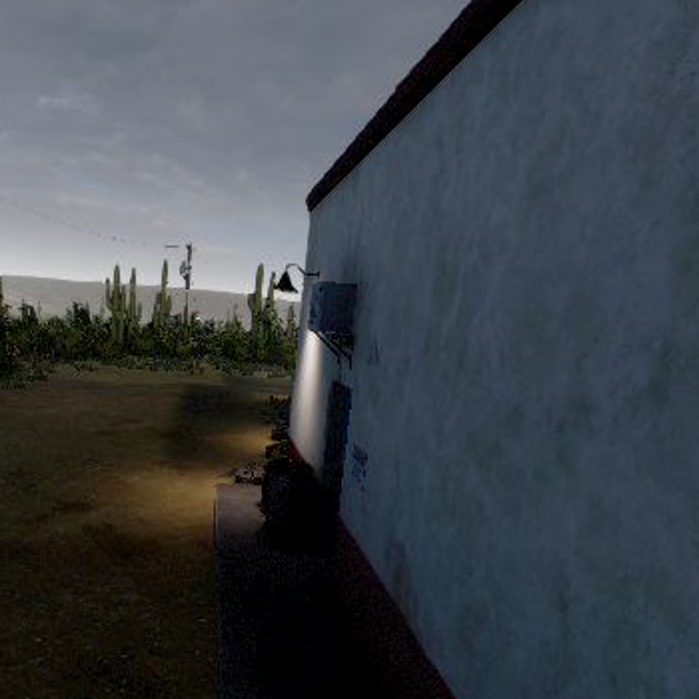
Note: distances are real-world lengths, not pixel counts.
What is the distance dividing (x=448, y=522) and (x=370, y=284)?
325 cm

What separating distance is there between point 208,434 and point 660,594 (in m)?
13.3

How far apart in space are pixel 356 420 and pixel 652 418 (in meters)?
4.43

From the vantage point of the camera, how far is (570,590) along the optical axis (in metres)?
2.83

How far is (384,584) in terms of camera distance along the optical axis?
527 centimetres

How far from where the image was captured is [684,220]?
254cm

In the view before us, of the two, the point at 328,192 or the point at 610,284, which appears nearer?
the point at 610,284

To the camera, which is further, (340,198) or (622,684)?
(340,198)

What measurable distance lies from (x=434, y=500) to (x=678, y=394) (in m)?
2.26

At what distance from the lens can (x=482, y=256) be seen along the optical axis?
419 centimetres

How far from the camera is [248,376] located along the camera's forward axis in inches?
1482

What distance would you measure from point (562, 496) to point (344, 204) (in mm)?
6299

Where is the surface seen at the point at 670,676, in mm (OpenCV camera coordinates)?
(1056, 1106, 2238)

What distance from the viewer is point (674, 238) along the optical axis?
2575 millimetres

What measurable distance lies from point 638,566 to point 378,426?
3601 mm

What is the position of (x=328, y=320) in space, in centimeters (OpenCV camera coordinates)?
(-27, -29, 721)

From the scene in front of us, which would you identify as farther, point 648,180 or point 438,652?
point 438,652

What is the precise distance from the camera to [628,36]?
3.04 m

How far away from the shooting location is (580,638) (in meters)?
2.72

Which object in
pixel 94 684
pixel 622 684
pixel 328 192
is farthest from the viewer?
pixel 328 192

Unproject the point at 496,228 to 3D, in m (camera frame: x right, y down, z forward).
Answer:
(0.82, -0.68, 4.05)

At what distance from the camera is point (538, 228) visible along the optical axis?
11.7 ft

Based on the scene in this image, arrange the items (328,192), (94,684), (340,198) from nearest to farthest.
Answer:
(94,684) < (340,198) < (328,192)
